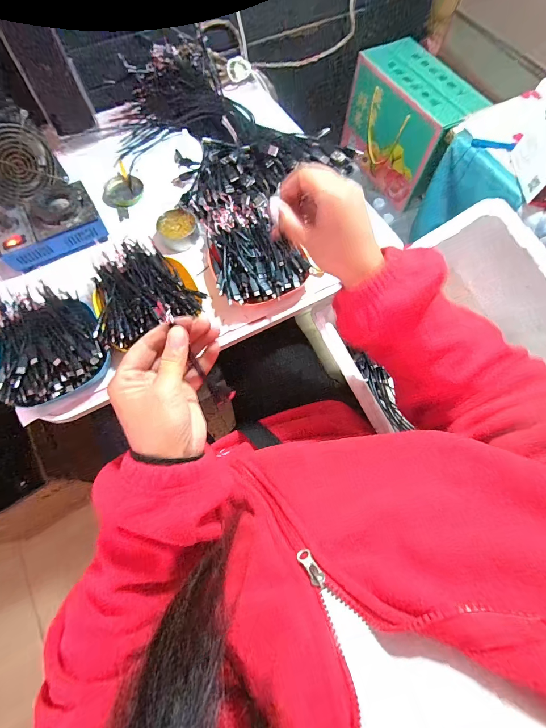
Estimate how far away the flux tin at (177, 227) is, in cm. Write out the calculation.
Edge pixels: (177, 207), (177, 252)
Real size ≈ 7.1 cm
Apparent size = 252 − 207 = 45 px
Focal length ≈ 320 px
Distance = focal length × real size / apparent size = 320 × 7.1 / 45 = 50.5 cm
